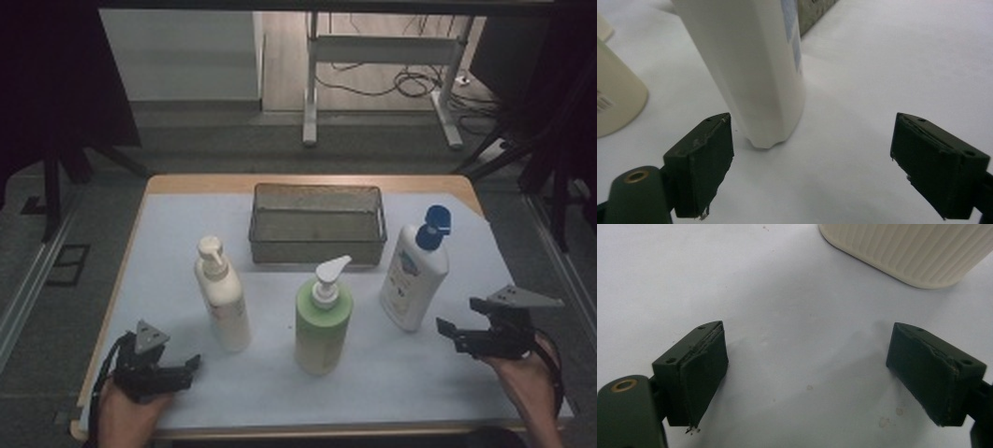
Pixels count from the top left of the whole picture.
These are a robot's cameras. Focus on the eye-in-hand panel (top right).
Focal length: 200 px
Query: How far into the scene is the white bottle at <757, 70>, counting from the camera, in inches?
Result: ~4.6 in
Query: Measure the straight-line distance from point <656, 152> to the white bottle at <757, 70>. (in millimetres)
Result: ~137 mm
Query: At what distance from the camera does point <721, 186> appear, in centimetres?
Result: ~16.0 cm
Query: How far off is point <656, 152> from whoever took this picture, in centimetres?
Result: ~18.3 cm
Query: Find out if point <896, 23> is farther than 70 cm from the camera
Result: no
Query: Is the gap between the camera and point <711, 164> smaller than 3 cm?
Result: no
